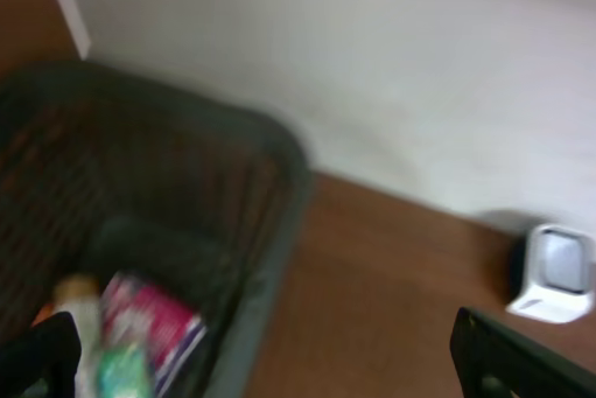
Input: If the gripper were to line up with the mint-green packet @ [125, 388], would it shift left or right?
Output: Confirmed: left.
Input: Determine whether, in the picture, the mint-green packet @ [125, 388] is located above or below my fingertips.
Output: In the picture, the mint-green packet @ [125, 388] is below the fingertips.
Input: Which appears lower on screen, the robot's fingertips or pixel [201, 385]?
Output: In the shot, pixel [201, 385] appears lower than the robot's fingertips.
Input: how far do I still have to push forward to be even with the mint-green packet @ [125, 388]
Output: 7.1 inches along the approach axis.
